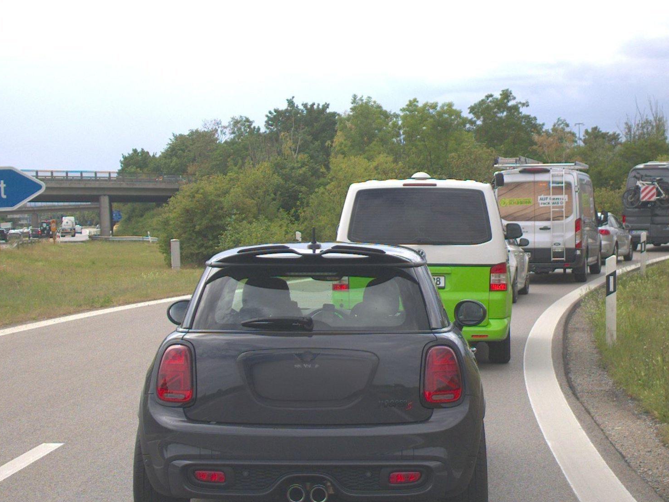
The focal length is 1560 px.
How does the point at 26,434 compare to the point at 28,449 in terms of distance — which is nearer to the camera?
the point at 28,449

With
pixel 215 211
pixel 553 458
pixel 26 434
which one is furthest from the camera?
pixel 215 211

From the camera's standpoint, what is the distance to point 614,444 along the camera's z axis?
10831 mm

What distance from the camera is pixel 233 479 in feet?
23.5

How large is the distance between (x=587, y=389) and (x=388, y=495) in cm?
792

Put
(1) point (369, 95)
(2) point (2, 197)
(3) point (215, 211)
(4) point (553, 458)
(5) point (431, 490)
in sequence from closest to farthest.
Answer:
(5) point (431, 490)
(4) point (553, 458)
(2) point (2, 197)
(3) point (215, 211)
(1) point (369, 95)

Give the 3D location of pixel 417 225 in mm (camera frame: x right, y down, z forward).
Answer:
(964, -292, 18037)

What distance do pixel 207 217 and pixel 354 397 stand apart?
60.5 meters

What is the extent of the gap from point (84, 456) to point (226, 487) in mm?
3028

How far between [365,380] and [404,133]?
71889 mm

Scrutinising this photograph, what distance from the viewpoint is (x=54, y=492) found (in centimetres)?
901

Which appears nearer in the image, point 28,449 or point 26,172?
point 28,449

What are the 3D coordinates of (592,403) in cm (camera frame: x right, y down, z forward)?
(223, 131, 1348)

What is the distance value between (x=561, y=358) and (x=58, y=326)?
7.81 metres

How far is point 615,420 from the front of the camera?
1258 cm

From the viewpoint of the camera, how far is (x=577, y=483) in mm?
9173

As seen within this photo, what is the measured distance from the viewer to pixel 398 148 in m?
78.0

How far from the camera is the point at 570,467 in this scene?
9758mm

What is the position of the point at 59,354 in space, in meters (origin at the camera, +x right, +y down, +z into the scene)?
(-3.07, 1.15, 17.43)

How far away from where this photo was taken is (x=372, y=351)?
7.29 m

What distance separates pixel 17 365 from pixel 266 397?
950 centimetres

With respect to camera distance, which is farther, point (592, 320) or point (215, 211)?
point (215, 211)

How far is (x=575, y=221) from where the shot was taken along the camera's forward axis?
32.8m
